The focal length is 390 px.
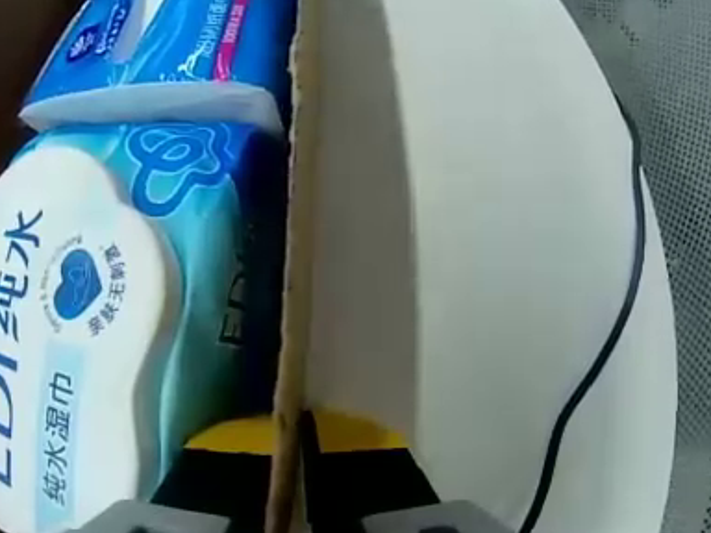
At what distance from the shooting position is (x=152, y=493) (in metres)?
0.07

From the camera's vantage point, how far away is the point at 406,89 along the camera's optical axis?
0.509 ft

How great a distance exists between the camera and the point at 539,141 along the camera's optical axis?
0.15 meters

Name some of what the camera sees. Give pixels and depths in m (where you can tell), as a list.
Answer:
- open cardboard shoe box [302, 102]
- blue soft pack [163, 21]: 0.095 m
- black cable [623, 315]

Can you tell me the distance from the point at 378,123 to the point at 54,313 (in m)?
0.13

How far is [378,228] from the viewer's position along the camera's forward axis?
138 millimetres

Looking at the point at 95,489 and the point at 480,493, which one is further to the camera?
the point at 480,493

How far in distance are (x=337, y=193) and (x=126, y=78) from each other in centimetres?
8.3

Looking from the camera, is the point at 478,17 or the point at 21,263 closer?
the point at 21,263

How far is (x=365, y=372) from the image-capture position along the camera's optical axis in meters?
0.12

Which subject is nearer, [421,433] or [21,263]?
[21,263]

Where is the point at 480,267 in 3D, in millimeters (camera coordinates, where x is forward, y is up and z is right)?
(136, -1, 45)

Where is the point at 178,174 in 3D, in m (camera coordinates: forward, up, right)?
(0.088, 0.023, -0.043)

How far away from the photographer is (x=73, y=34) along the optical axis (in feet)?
0.33

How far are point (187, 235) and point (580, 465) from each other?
15.6cm

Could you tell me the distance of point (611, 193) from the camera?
0.15 metres

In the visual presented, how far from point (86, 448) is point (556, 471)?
148 mm

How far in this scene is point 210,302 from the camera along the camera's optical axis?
0.08 metres
